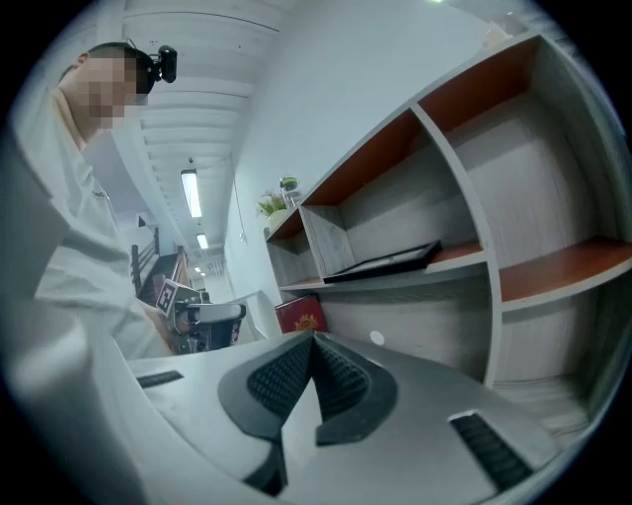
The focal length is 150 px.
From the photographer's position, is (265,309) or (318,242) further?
(265,309)

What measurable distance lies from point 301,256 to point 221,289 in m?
4.50

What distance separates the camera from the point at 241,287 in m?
2.30

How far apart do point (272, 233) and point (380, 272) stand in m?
0.42

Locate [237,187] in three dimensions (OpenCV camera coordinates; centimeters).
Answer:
(-85.4, -69.0, 144.2)

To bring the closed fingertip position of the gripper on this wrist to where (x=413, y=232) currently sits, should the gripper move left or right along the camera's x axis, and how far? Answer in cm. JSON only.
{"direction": "right", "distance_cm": 21.2}

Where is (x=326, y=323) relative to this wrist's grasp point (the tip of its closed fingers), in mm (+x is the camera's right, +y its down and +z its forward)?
(50, 242, 468)

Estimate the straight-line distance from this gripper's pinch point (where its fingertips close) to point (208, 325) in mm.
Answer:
212

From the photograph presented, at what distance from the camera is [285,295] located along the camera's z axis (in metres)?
0.58

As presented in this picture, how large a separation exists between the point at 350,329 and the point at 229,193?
2.19m

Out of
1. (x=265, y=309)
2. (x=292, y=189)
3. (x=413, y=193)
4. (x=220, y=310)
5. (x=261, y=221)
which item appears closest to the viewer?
(x=220, y=310)

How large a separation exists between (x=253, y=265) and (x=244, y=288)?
94.7 cm

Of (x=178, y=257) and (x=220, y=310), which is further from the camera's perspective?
(x=178, y=257)

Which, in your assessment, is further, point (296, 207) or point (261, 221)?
point (261, 221)

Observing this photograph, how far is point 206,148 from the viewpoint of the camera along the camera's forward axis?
1.35 metres

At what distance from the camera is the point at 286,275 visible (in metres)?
0.61

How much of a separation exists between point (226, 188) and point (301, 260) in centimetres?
209.8

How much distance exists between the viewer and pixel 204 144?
128.3 centimetres

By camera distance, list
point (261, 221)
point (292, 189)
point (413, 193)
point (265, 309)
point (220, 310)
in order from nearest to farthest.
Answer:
1. point (220, 310)
2. point (413, 193)
3. point (292, 189)
4. point (261, 221)
5. point (265, 309)

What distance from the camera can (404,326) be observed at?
323 millimetres

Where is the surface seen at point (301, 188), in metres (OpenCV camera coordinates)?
(-0.055, -0.242, 0.552)

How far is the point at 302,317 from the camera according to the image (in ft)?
1.76

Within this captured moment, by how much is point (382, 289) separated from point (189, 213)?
3257 millimetres

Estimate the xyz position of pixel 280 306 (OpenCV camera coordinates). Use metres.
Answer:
(-0.129, 0.204, 0.523)

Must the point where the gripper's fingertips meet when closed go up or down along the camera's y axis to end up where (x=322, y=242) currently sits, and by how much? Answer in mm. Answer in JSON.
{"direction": "up", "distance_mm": 76}

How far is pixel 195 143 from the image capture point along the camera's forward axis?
3.946 ft

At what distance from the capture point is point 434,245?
0.22 metres
